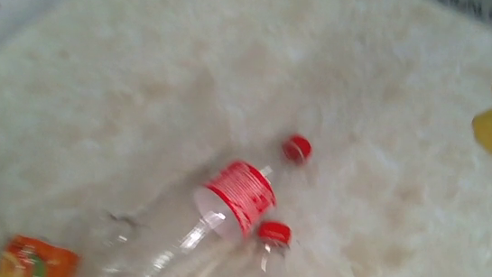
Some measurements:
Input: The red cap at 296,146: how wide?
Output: 28 millimetres or so.
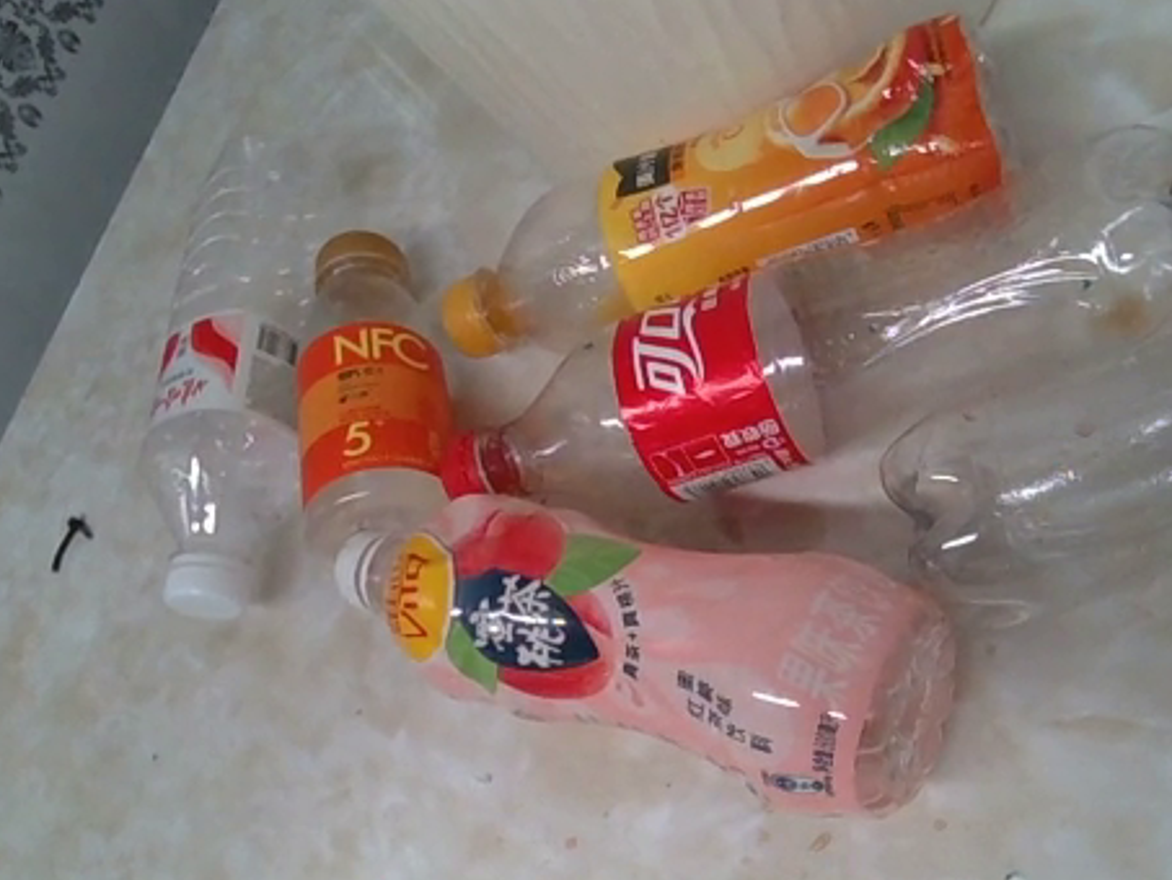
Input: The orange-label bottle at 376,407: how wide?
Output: 54 millimetres or so.
